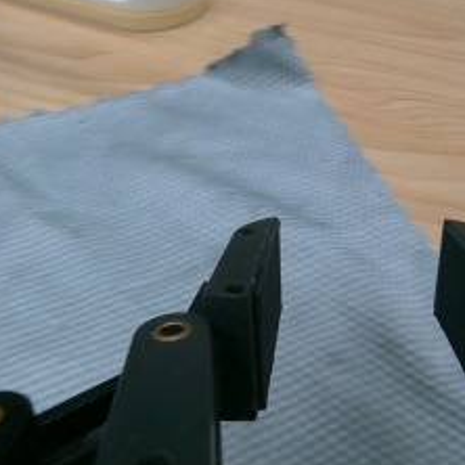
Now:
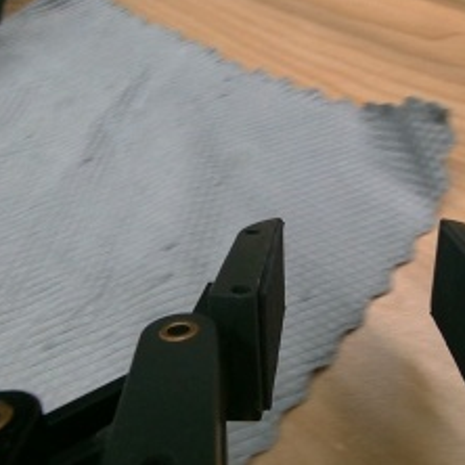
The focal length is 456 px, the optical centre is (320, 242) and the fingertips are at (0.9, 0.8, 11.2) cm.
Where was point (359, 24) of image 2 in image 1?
[13, 50]
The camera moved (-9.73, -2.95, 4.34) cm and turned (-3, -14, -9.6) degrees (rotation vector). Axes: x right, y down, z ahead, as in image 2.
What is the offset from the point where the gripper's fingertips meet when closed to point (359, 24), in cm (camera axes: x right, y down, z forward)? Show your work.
In image 1: (13, 50)
Lens distortion: small
Without the rotation = (13, 50) rotated by (3, 14, 9.6) degrees = (182, 9)
Shift in x = 182 - 359 = -177 px
Pixels from centre = 182 - 320 = -138 px
Depth = (focal length · move right - pixels from centre · move ahead) / shift = (456 · (-9.73) - (-138) · 4.34) / (-177) = (-4436.88 - (-598.92)) / (-177) = -3837.96 / (-177) = 21.7 cm
Right of the camera = (x - centre x) · depth / focal length = (359 - 320) · 21.7 / 456 = 1.9 cm
Down from the camera = (y - centre y) · depth / focal length = (24 - 242) · 21.7 / 456 = -10.4 cm
Offset = (right, down, depth) - fingertips = (1.9, -10.4, 21.7) - (0.9, 0.8, 11.2) = (1.0, -11.2, 10.5) cm
Would closing now pinch that exact spot? no
